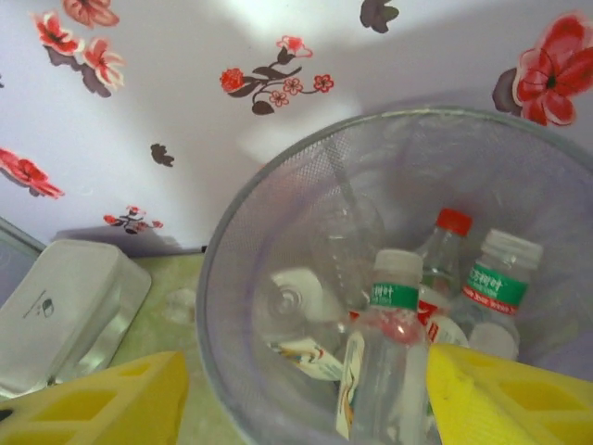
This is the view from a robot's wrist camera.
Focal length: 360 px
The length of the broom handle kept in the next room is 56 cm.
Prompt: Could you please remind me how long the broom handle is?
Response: It is 56 cm.

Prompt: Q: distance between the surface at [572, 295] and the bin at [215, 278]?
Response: 23.2 cm

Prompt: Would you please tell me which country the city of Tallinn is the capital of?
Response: Tallinn is the capital of Estonia.

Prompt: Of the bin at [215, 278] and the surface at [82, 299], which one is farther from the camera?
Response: the surface at [82, 299]

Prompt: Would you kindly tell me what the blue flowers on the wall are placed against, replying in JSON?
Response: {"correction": "The flowers on the wall are red and pink, not blue.", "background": "white or pale surface"}

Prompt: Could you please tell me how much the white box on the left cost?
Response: I'm sorry, but the price of the white box can't be told from the photo.

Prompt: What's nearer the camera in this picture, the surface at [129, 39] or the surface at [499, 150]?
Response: the surface at [499, 150]

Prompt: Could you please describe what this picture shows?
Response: A round mesh bin holding several empty-looking plastic bottles stands by a pale wall with a floral pattern, with a white box to its left and yellow gripper fingers at the lower edges.

